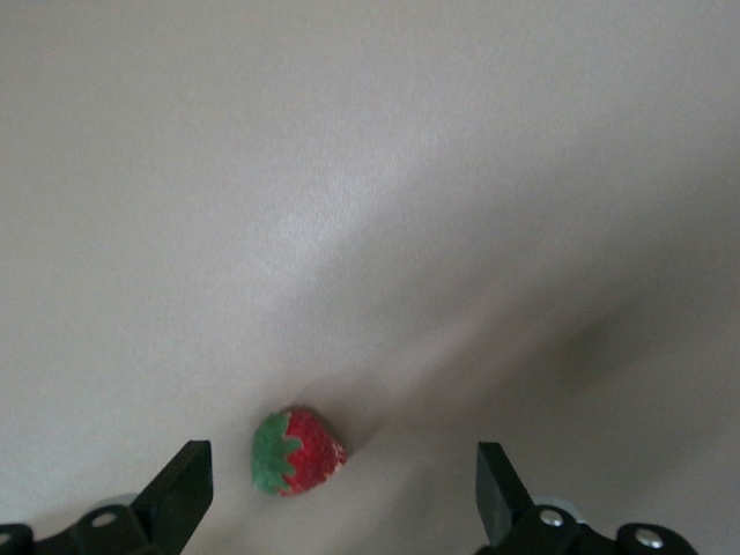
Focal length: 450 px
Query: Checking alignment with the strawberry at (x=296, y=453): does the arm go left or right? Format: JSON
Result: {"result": "left"}
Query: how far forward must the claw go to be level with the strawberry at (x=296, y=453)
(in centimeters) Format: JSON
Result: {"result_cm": 0.6}
